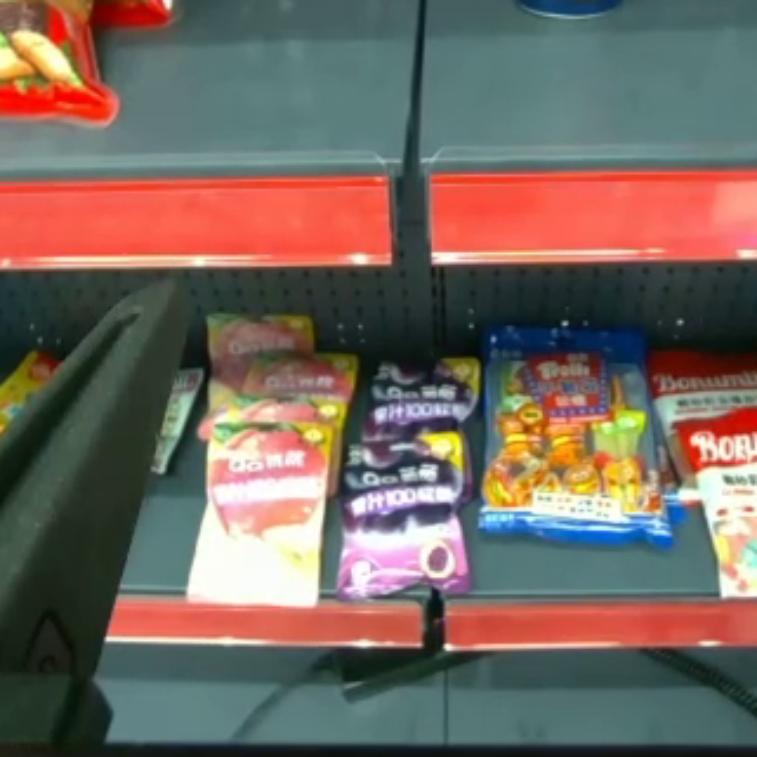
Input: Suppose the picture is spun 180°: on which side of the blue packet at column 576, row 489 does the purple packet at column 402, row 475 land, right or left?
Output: Right
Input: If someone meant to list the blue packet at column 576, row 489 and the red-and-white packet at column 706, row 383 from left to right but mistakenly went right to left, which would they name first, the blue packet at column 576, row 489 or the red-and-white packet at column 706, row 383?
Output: The red-and-white packet
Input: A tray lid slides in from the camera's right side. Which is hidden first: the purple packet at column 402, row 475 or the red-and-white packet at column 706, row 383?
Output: The red-and-white packet
